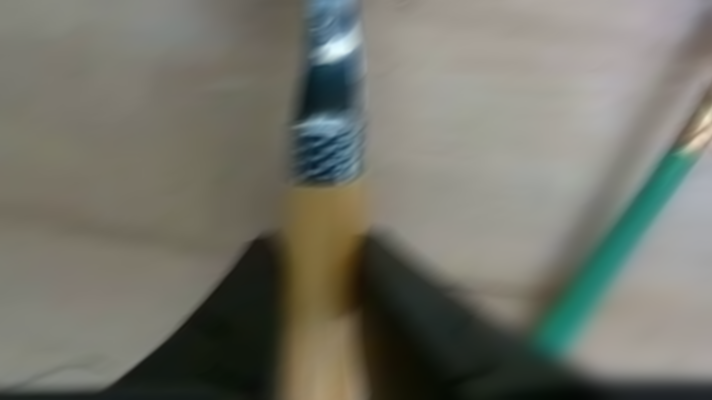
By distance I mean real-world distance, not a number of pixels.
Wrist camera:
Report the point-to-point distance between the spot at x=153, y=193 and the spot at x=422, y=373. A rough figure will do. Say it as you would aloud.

six centimetres

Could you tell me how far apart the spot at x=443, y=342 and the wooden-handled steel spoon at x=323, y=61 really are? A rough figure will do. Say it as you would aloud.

four centimetres

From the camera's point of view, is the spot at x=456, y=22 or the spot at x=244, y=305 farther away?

the spot at x=456, y=22

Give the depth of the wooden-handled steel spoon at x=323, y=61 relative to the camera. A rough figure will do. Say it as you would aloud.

nine centimetres

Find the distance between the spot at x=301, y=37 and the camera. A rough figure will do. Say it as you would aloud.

ten centimetres

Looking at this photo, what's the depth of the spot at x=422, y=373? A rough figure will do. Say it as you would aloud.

seven centimetres

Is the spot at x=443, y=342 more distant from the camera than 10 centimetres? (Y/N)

N

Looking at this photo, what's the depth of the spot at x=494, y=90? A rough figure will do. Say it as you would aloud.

twelve centimetres

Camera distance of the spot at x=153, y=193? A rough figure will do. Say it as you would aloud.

eleven centimetres

